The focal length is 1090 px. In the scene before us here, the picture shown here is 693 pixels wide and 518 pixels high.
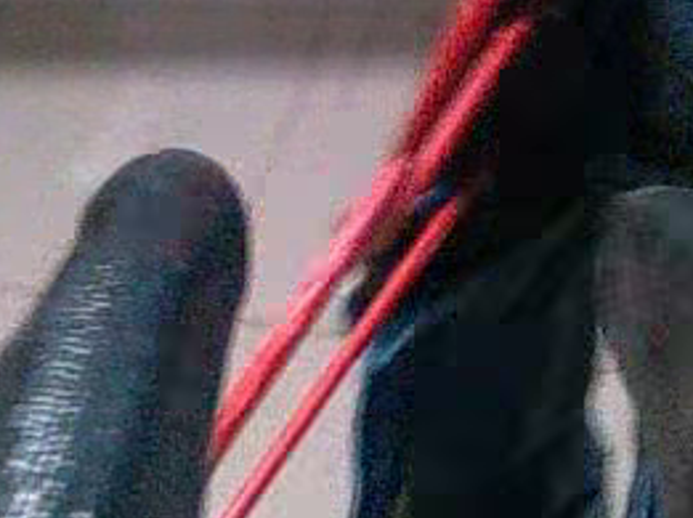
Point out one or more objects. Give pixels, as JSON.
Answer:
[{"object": "red bars", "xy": [426, 192]}]

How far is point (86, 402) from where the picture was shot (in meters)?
0.07

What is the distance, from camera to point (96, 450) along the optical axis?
6.3 cm

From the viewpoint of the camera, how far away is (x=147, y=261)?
77 millimetres

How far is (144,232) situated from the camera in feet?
0.27

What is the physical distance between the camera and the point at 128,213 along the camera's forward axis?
85 millimetres
